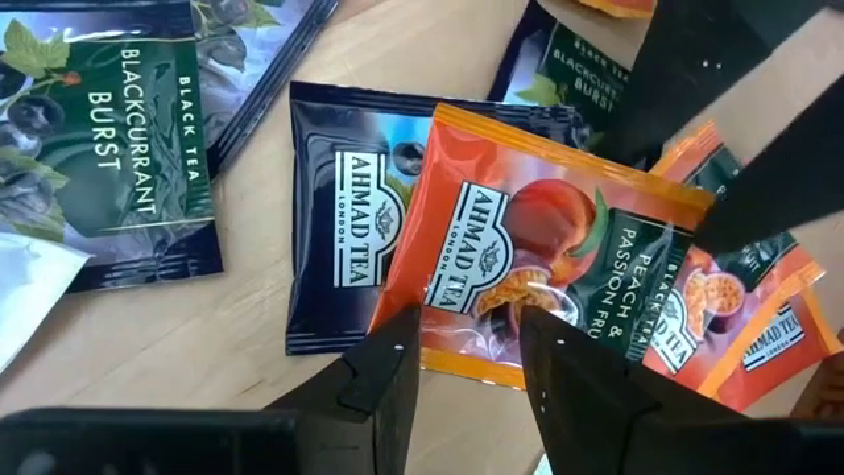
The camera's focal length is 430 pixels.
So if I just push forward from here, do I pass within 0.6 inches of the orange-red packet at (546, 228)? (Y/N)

N.

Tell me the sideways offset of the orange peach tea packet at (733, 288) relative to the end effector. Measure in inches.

3.5 inches right.

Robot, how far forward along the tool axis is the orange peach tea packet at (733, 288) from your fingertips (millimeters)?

About 26 millimeters.

